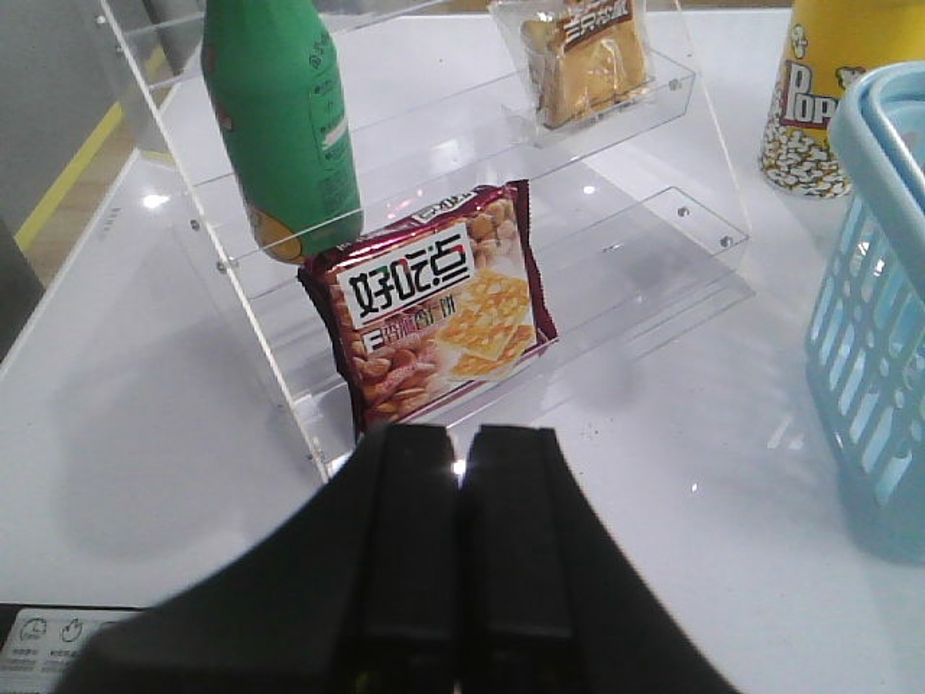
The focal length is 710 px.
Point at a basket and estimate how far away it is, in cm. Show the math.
Location: (865, 340)
Endpoints: (865, 75), (865, 544)
Size in the image = 544 - 75 = 469 px
Real size ≈ 25.0 cm
Distance from the camera = focal length * real size / size in the image = 710 * 25.0 / 469 = 37.8 cm
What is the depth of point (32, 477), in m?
0.439
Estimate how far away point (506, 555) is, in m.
0.082
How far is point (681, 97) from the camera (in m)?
0.510
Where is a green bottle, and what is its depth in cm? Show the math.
Location: (270, 75)
Endpoints: (222, 137), (345, 116)
Size in the image = sqrt((345 - 222)^2 + (137 - 116)^2) = 125 px
Real size ≈ 6.2 cm
Distance from the camera = focal length * real size / size in the image = 710 * 6.2 / 125 = 35.2 cm
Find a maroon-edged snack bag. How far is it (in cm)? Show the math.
Location: (431, 307)
Endpoints: (332, 345), (536, 268)
Size in the image = sqrt((536 - 332)^2 + (345 - 268)^2) = 218 px
Real size ≈ 13.6 cm
Distance from the camera = focal length * real size / size in the image = 710 * 13.6 / 218 = 44.3 cm
